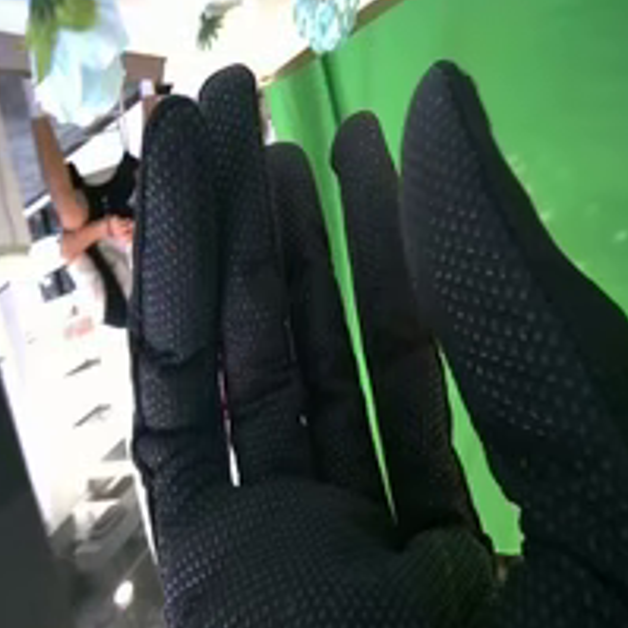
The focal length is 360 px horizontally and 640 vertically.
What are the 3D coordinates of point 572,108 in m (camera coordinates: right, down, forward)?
(0.731, -0.326, 0.956)

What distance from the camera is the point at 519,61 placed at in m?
0.997

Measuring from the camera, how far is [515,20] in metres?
0.985

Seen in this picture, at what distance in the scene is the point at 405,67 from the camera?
44.45 inches

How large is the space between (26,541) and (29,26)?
0.748 m

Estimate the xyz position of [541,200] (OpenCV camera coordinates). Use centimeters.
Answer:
(67.8, -19.1, 102.1)

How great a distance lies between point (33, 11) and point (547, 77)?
1.176 metres

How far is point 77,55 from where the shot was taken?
0.155 metres

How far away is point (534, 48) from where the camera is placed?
0.976 meters

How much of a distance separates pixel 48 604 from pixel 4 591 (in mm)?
75

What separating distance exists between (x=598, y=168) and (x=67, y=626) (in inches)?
56.31

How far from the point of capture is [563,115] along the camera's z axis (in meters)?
0.969

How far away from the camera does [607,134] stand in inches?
36.58

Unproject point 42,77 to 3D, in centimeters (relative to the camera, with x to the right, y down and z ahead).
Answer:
(-11.5, -5.7, 15.5)

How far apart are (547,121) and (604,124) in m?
0.138

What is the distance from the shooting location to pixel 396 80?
3.765 ft

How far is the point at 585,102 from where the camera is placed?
941 mm
